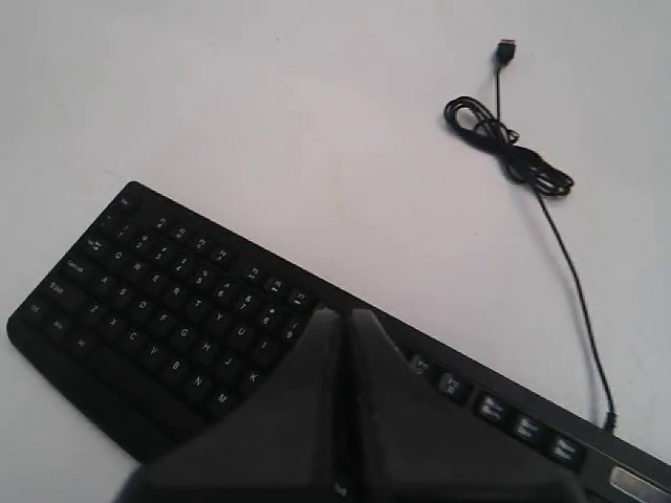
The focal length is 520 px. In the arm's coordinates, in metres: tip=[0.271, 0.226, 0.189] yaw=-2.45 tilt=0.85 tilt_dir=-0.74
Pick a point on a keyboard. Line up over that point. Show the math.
Keyboard: at (159, 324)
Going straight down, the gripper lands at: (385, 451)
Gap right in the picture ≈ -0.141 m
Gap up in the picture ≈ 0.074 m
Picture right, in the arm's axes = (cos(yaw), sin(yaw)) = (cos(-2.45), sin(-2.45)) = (-0.770, -0.638)
Picture up, in the arm's axes = (-sin(yaw), cos(yaw)) = (0.638, -0.770)
Move = gap right × picture right + gap up × picture up = -0.141 × (-0.770, -0.638) + 0.074 × (0.638, -0.770) = (0.156, 0.033) m
Goal = tip + move = (0.271, 0.226) + (0.156, 0.033) = (0.427, 0.259) m
Length of the move = √(0.156² + 0.033²) = 0.159 m
Lined up before moving (within 0.02 m)? 0.159 ≥ 0.02, so no
